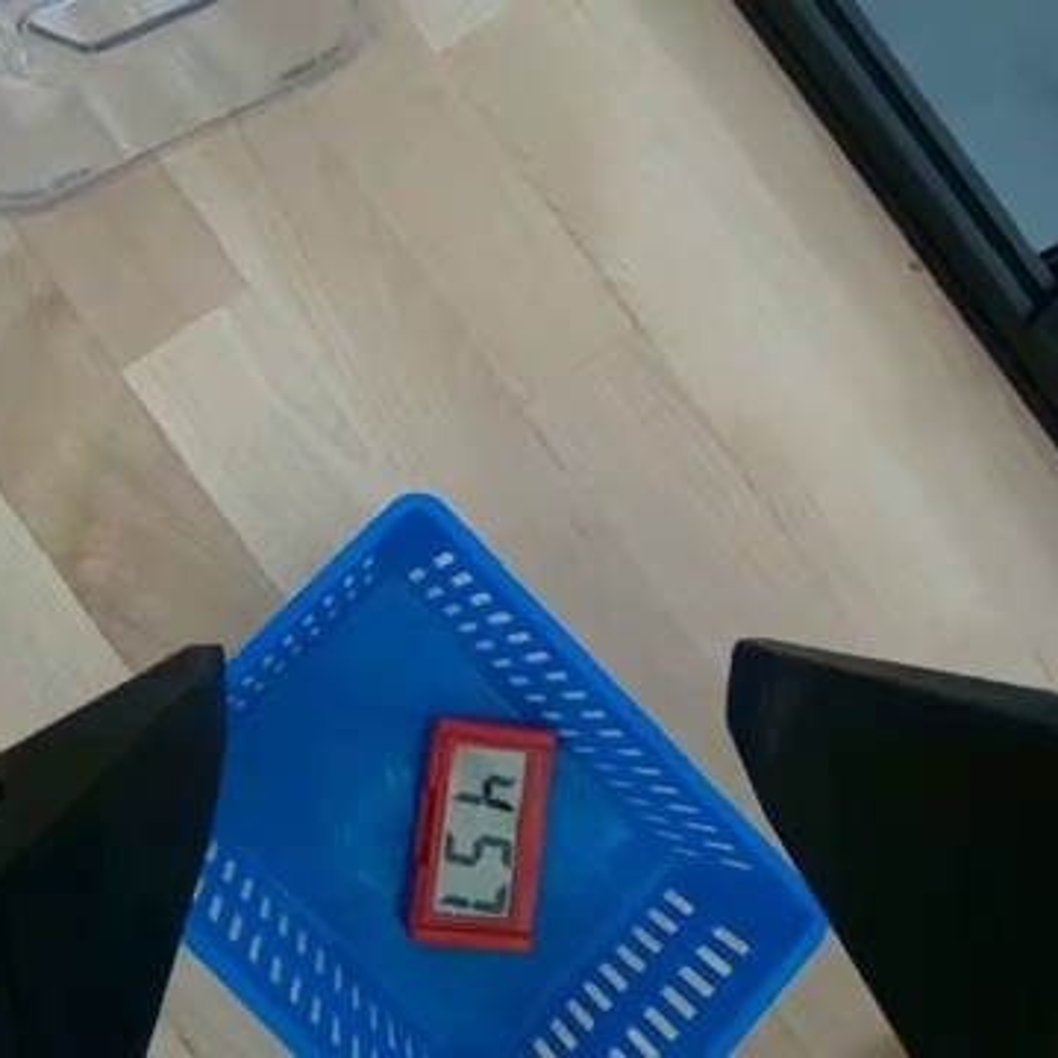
Tell me if the red-framed digital clock would slide into a 5 cm opening without touching the sides.
A: No
B: Yes

B

So how long's the red-framed digital clock?
A: 1.7 cm
B: 0.9 cm
C: 3.3 cm
D: 6.1 cm

D

What's the distance from my viewpoint to the blue basket?
A: 28.5 cm
B: 16.3 cm

A

